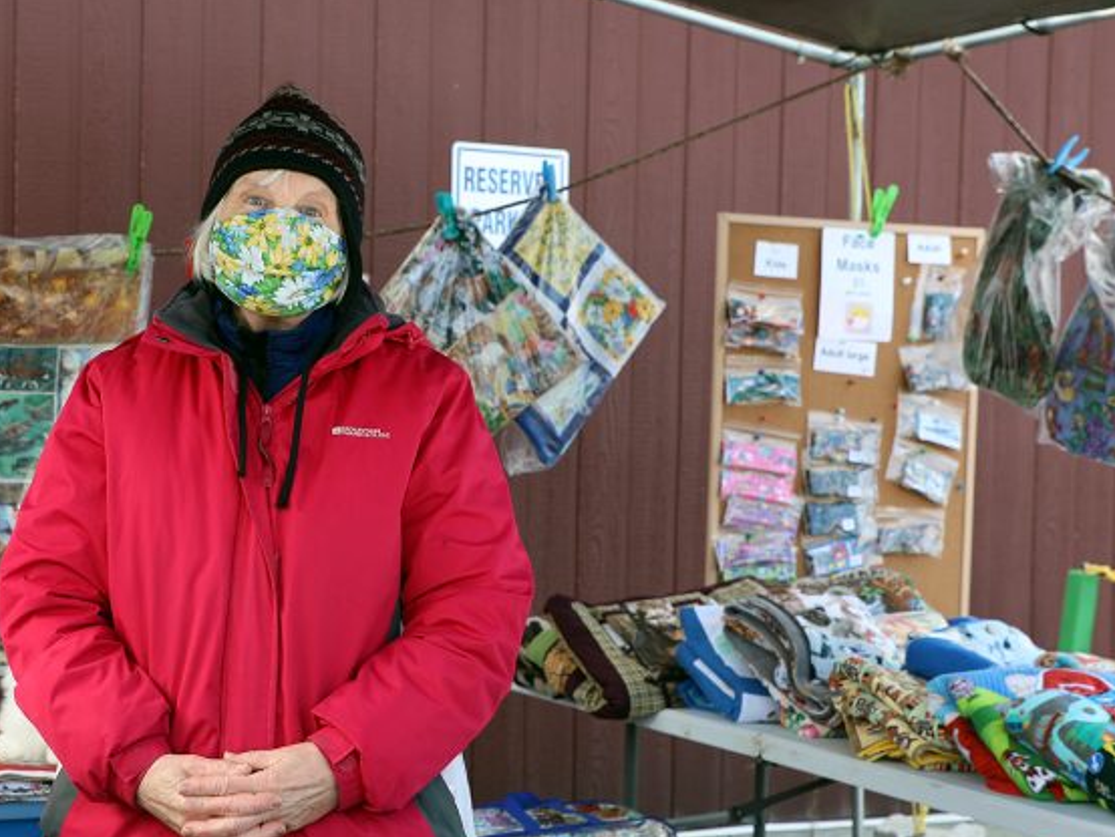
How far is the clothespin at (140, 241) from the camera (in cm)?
356.6
